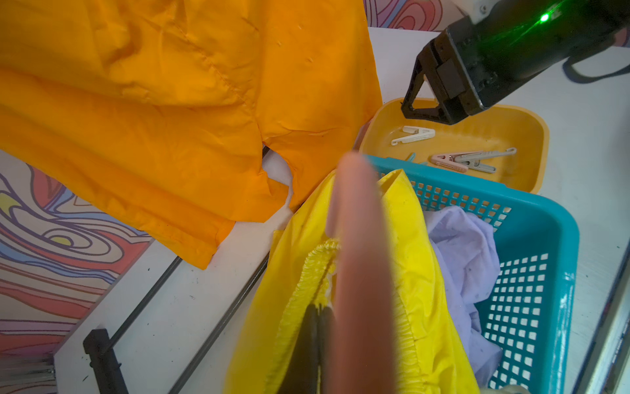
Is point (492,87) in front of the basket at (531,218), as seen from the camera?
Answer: yes
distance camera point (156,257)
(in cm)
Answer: approximately 52.1 cm
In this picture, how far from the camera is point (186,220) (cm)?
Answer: approximately 41.6 cm
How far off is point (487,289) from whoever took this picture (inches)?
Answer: approximately 9.2 in
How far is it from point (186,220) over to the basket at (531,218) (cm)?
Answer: approximately 51.2 cm
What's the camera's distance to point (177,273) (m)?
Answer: approximately 0.478 m
